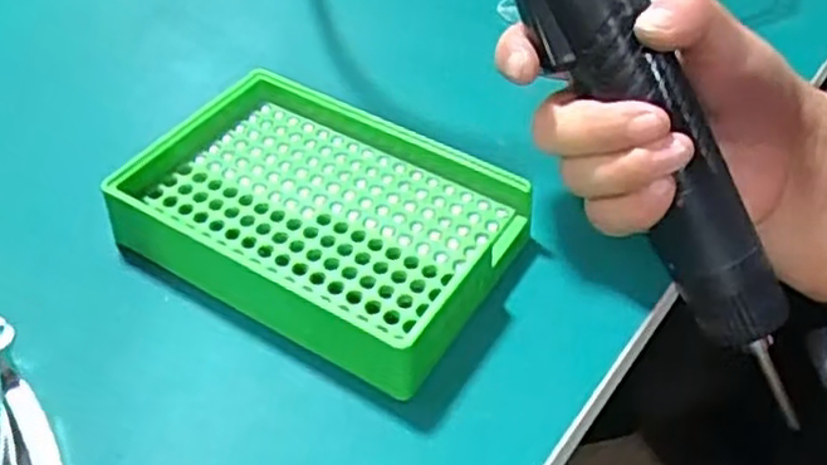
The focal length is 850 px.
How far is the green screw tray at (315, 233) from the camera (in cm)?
32.8
